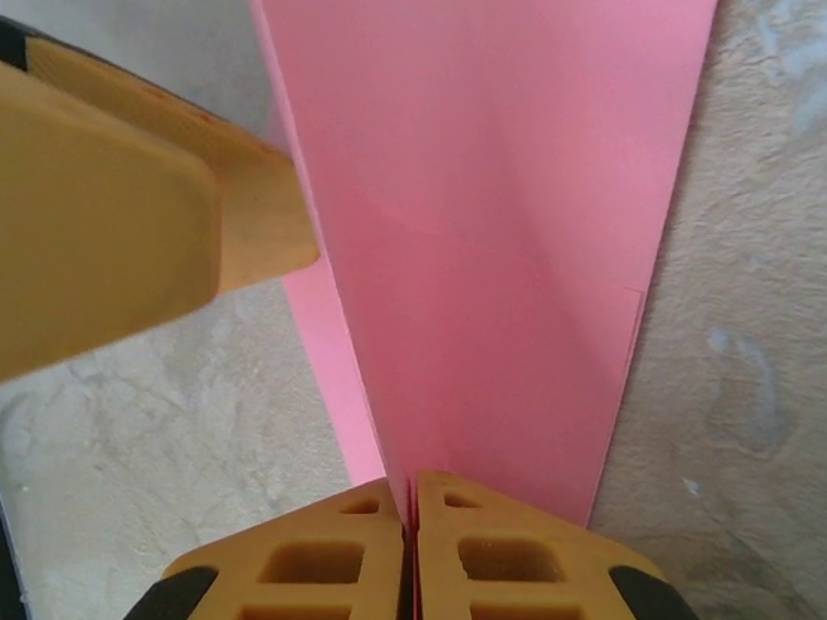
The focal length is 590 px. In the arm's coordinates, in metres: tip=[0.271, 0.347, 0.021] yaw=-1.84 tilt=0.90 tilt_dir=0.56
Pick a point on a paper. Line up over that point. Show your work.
Paper: at (503, 187)
Going straight down, the gripper lands at: (449, 489)
Error right in the image ≈ 0.013 m
Error up in the image ≈ 0.049 m
Image right, in the arm's axes = (cos(yaw), sin(yaw)) = (cos(-1.84), sin(-1.84)) = (-0.266, -0.964)
Image up, in the arm's axes = (-sin(yaw), cos(yaw)) = (0.964, -0.266)
Move = error right · image right + error up · image up = 0.013 · (-0.266, -0.964) + 0.049 · (0.964, -0.266) = (0.044, -0.026) m
New position = tip + move = (0.271, 0.347) + (0.044, -0.026) = (0.315, 0.321) m
Length of the move = √(0.044² + (-0.026)²) = 0.051 m
Lined up before moving (within 0.02 m)? 0.051 ≥ 0.02, so no
